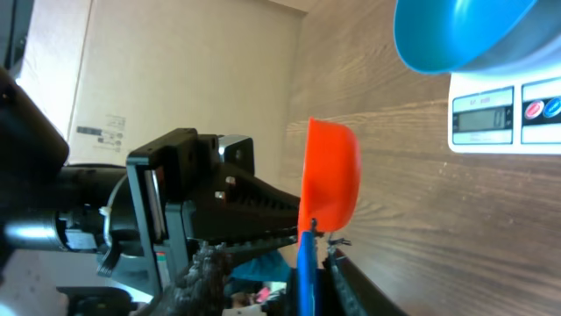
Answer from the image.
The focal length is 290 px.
Operator: Measure the straight-line distance from the red button at (535, 109) to the orange scoop at (331, 161). Give it in cm. Digits only.
Robot: 24.0
Operator: How far would I have to move to get from the blue bowl at (457, 35) to the white scale at (503, 99) in a straight line? Give it in cm. Digits only.
Robot: 8.8
Operator: Need to know how long the orange scoop at (331, 161) is before moving on. Give it in cm. Digits only.
Robot: 5.4
Operator: Please tell me the depth of the orange scoop at (331, 161) as seen from the camera. Give it in cm. Digits only.
Robot: 13.2
